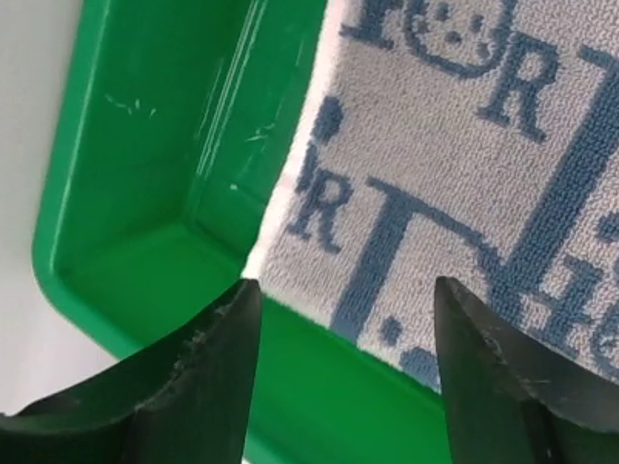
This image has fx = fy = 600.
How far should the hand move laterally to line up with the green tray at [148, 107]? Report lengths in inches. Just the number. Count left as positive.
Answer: 2.6
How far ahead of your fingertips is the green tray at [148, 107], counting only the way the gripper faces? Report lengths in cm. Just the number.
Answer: 7.7
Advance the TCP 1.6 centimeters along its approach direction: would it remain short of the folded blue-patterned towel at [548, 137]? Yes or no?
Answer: Yes.
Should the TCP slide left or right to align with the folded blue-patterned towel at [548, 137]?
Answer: right
